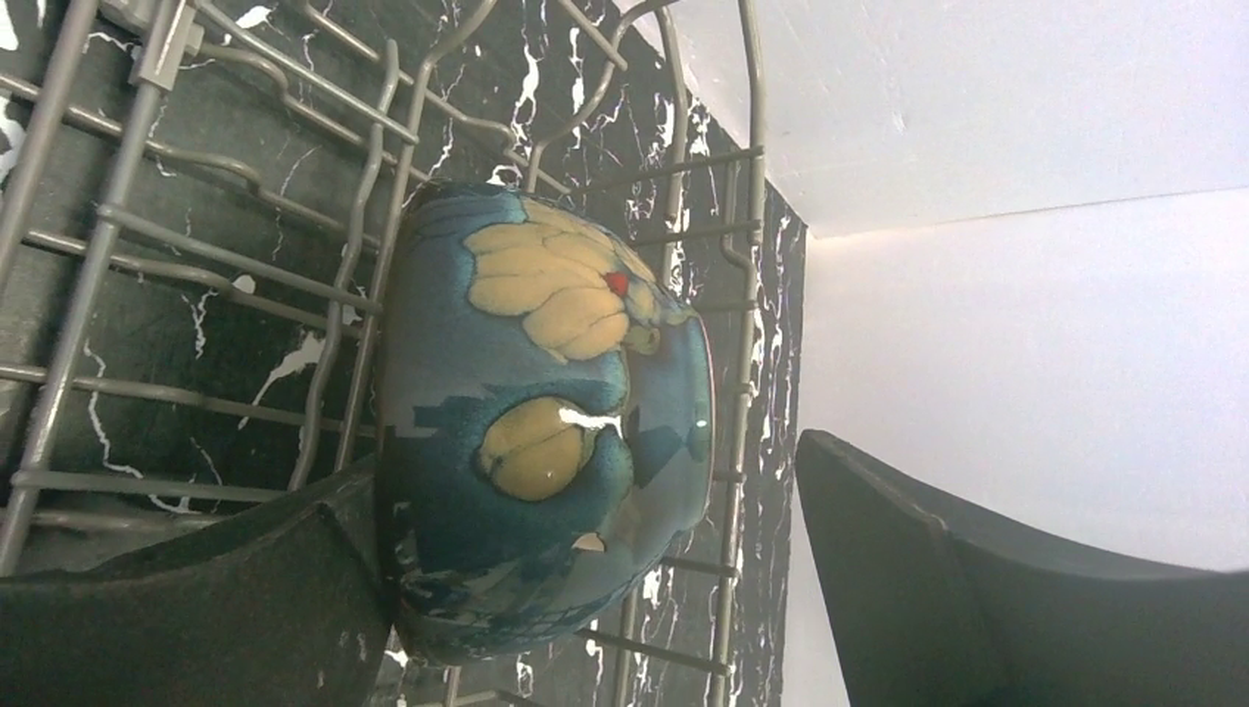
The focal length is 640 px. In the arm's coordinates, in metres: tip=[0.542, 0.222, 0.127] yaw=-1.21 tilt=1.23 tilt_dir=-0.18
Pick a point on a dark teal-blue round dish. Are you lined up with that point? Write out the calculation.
Dark teal-blue round dish: pixel (544, 367)
Where the gripper would land if it went straight down: (365, 433)
Error right in the image ~ -0.047 m, after correcting for the viewing angle (in raw pixels, the point is right of the landing spot)
Error up in the image ~ 0.014 m
Image right, in the arm's axes = (cos(yaw), sin(yaw)) = (cos(-1.21), sin(-1.21)) = (0.353, -0.936)
Image up, in the arm's axes = (-sin(yaw), cos(yaw)) = (0.936, 0.353)
Move = error right * image right + error up * image up = -0.047 * (0.353, -0.936) + 0.014 * (0.936, 0.353) = (-0.003, 0.049) m
New position = tip + move = (0.542, 0.222) + (-0.003, 0.049) = (0.539, 0.271) m
Distance to move = sqrt((-0.003)**2 + 0.049**2) = 0.049 m
Lined up (within 0.02 m)? 0.049 >= 0.02, so no
